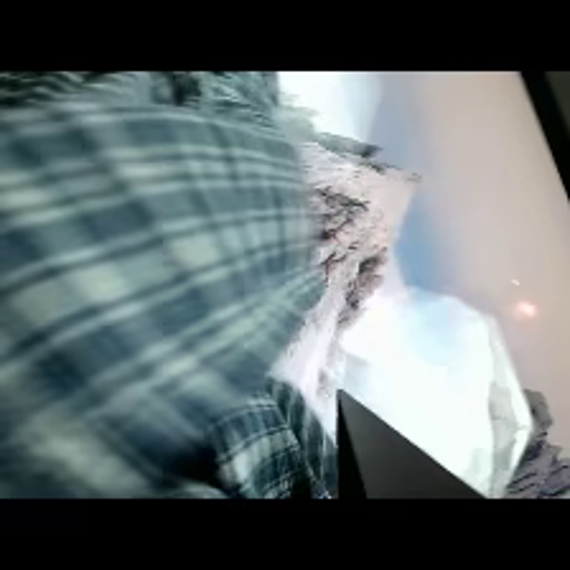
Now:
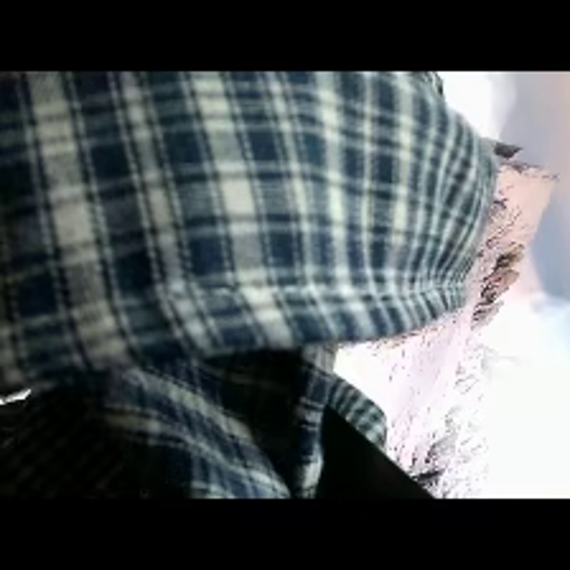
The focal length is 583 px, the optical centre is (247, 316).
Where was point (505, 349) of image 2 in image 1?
[370, 357]
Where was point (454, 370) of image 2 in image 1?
[319, 382]
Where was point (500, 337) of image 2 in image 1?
[365, 344]
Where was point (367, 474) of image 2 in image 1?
on the gripper
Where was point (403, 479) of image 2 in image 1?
on the gripper
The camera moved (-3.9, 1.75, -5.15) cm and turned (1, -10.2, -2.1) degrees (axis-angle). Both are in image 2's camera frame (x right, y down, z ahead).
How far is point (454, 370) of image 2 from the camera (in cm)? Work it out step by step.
In image 1: (319, 382)
Lens distortion: small
Corrected for the turn = (319, 382) rotated by (-1, 10.2, 2.1) degrees = (425, 400)
Shift in y = 400 - 370 = 30 px
Pixels from centre = 400 - 316 = 84 px
Depth = (focal length * move down - pixels from centre * move ahead) / shift = (583 * 1.75 - 84 * (-5.15)) / 30 = (1020.25 - (-432.6)) / 30 = 1452.85 / 30 = 48.4 cm
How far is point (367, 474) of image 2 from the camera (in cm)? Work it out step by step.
In image 1: it moves with the camera, so can't triangulate
Depth by eye: about 11.1 cm
